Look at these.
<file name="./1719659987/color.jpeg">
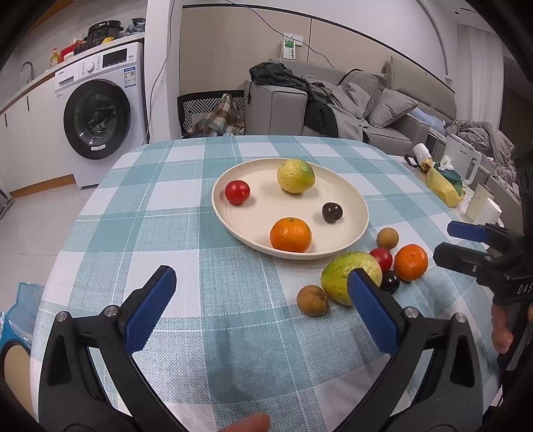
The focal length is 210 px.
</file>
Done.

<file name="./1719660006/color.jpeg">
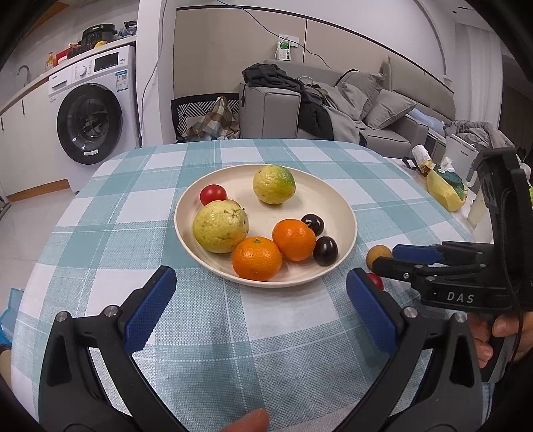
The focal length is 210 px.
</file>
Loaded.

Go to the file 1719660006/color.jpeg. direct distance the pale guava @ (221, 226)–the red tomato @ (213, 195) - 7.3 cm.
